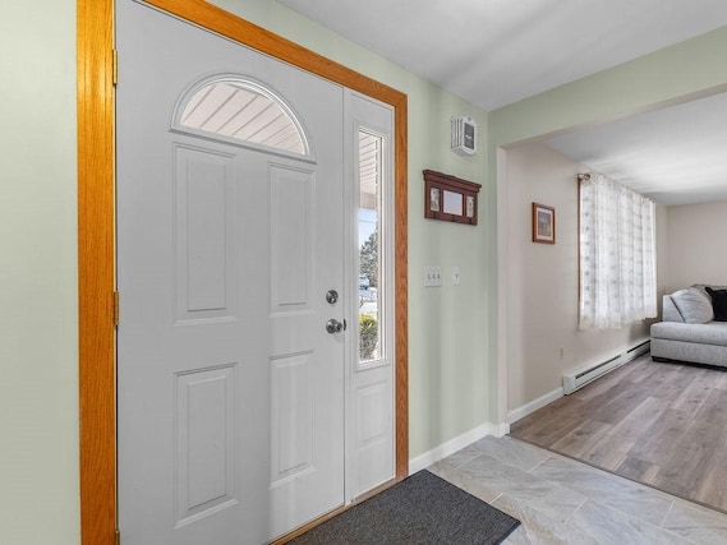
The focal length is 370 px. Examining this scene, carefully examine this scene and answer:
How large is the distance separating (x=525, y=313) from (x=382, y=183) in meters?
1.85

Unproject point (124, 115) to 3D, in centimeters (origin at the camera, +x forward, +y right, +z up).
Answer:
(128, -81, 54)

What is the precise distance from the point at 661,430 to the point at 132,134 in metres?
3.75

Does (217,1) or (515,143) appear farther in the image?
(515,143)

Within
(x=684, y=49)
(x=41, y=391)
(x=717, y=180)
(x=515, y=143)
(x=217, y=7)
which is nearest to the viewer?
(x=41, y=391)

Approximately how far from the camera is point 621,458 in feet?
7.72

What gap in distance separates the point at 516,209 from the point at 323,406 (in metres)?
2.22

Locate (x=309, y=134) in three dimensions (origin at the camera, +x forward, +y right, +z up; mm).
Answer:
(1734, -248, 641)

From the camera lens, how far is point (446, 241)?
2406 mm

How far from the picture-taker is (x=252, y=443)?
1566 mm

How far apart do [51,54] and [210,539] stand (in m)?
1.78

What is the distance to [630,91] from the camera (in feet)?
6.66

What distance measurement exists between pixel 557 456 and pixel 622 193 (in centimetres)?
366

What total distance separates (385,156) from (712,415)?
3.47 meters

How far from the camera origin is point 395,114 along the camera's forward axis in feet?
6.90

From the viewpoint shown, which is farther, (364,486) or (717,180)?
(717,180)

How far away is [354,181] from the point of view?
1.91m

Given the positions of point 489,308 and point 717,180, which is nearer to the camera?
point 489,308

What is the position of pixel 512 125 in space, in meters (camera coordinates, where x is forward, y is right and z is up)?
(2.56, 1.03, 1.02)

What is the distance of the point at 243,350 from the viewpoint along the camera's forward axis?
1545 mm

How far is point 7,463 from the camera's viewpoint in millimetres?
1110

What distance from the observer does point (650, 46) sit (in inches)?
75.0

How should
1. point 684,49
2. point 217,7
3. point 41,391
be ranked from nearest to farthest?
point 41,391, point 217,7, point 684,49
